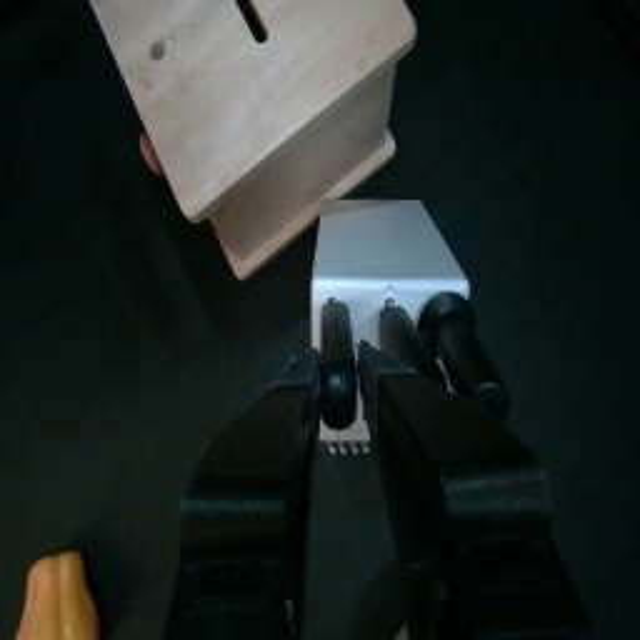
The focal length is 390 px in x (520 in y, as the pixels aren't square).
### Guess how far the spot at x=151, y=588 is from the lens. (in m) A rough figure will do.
0.28 m

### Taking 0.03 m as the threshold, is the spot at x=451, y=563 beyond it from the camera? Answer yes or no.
yes

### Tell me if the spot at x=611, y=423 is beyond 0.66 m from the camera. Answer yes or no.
no

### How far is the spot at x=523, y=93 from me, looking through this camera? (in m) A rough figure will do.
0.32 m

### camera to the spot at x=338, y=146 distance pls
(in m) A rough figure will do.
0.26 m

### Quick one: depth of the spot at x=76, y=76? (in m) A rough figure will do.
0.34 m

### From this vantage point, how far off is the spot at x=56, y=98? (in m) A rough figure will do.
0.34 m

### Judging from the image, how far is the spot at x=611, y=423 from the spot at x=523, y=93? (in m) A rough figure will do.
0.21 m

